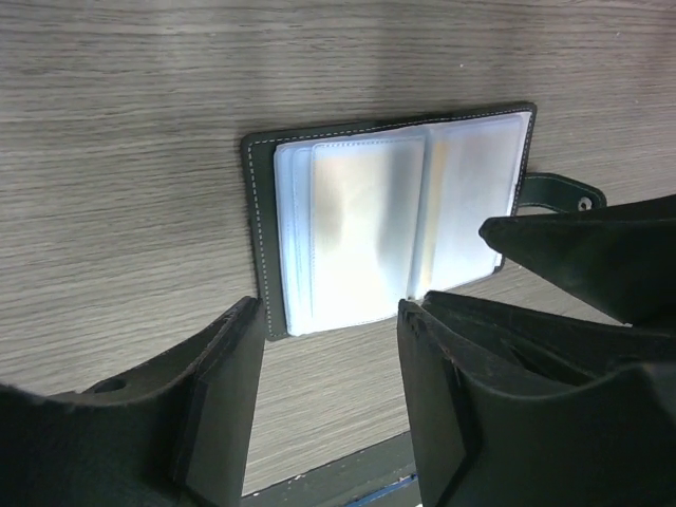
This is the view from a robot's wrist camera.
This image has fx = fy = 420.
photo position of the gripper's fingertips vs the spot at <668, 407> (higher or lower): higher
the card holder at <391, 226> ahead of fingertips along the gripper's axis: 60 mm
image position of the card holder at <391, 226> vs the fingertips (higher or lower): higher
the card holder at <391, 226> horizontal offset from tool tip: 30 mm right
